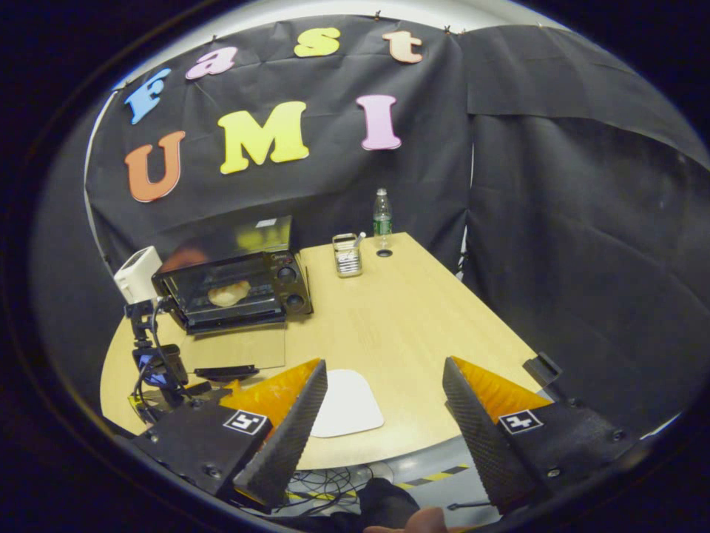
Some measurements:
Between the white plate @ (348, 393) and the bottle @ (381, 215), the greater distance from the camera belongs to the bottle.
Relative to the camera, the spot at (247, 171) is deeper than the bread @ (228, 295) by 0.284 metres.
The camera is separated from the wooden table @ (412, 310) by 0.502 metres.
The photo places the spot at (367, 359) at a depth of 0.397 metres.
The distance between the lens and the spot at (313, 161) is 0.825 metres.
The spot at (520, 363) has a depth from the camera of 0.322 metres.
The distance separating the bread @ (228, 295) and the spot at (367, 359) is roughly 0.351 metres.
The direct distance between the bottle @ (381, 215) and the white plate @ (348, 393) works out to 0.617 metres.
